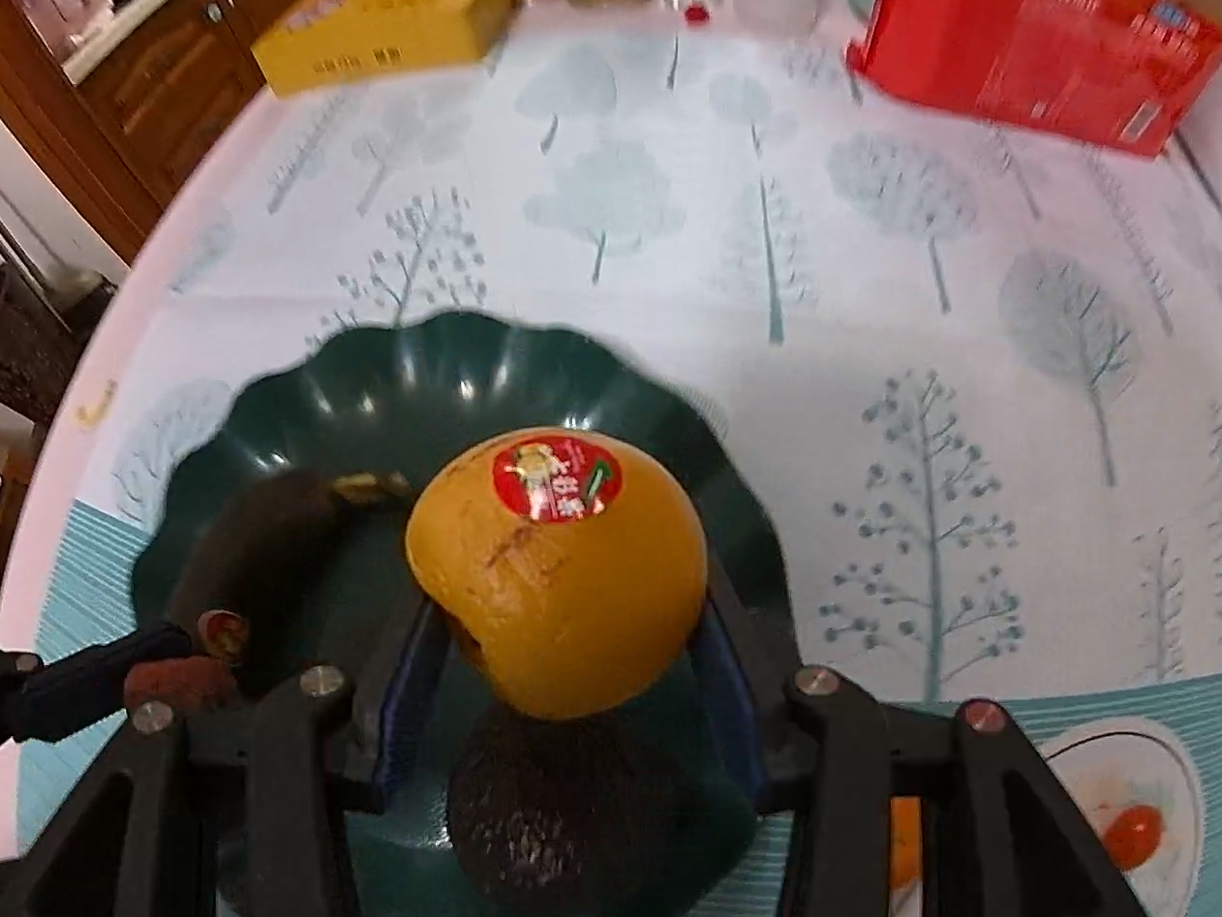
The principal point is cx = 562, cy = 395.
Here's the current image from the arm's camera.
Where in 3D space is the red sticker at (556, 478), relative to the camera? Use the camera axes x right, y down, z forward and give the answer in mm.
[-2, 11, 97]
